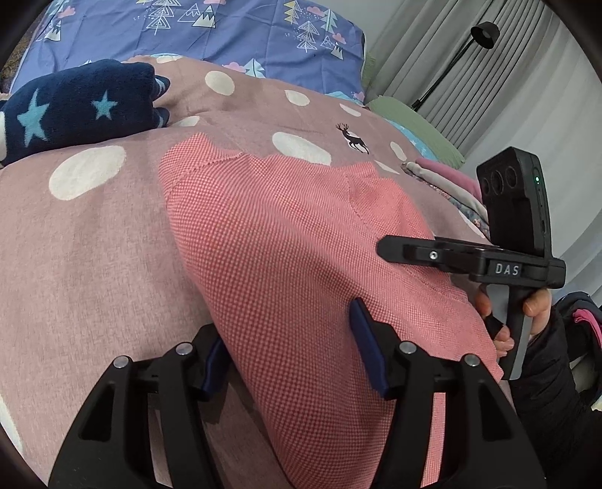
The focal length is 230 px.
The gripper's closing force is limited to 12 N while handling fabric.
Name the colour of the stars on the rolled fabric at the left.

Light blue

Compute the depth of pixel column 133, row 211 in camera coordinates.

Approx. 112 mm.

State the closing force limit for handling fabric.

12 N

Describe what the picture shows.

A pinkish checked cloth lies on a spotted bedcover between black gripper jaws, while a hand at the right holds another black gripper device against it.

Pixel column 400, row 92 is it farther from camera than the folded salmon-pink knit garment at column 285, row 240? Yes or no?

Yes.

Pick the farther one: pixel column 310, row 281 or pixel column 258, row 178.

Pixel column 258, row 178.

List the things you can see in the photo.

A pink checked cloth, a spotted bedcover, a rolled star-print fabric, a tree-print fabric, a stack of folded fabrics, a black lamp, grey curtains, a hand holding a black gripper device, and black gripper jaws.

